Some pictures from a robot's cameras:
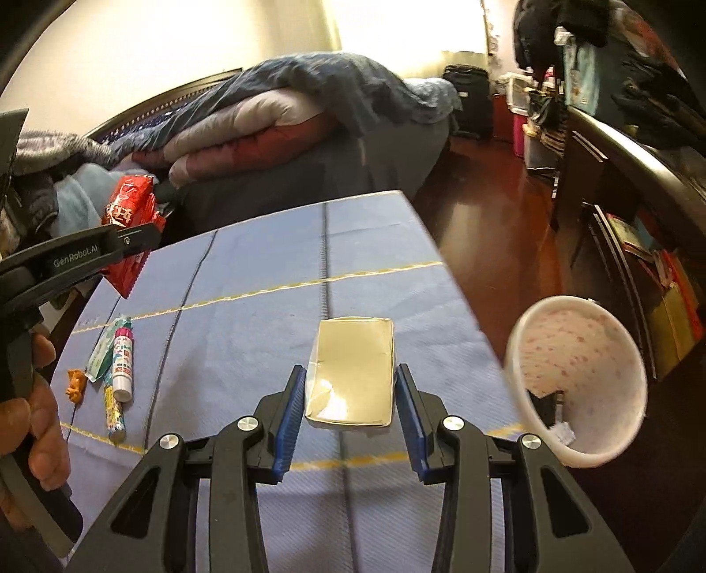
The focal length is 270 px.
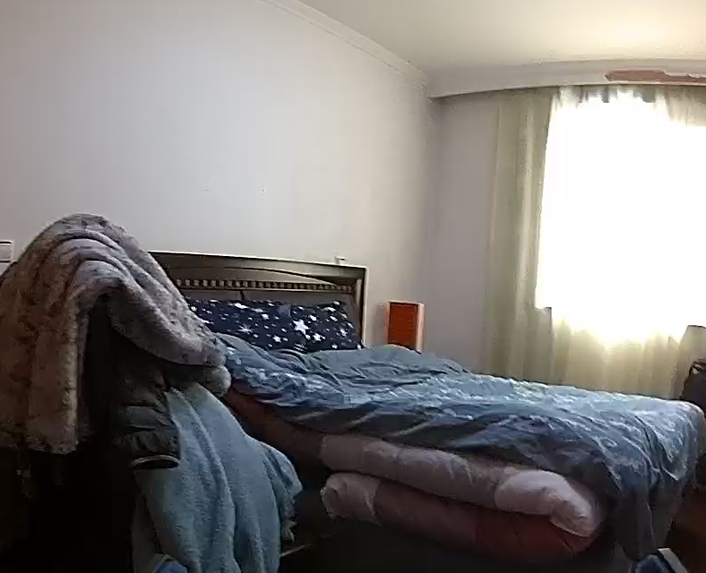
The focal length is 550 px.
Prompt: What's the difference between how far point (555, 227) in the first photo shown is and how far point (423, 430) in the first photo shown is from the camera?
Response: about 0.872 m

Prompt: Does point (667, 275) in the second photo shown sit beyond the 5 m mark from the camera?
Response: no

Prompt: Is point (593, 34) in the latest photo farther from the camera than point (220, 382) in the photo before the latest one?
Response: yes

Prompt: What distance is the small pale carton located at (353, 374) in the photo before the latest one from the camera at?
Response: about 0.112 m

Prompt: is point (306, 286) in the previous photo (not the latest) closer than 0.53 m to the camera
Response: yes

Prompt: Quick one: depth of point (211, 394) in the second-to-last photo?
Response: about 0.179 m

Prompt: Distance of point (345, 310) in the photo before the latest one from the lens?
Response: about 0.215 m

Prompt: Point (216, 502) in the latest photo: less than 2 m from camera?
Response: yes

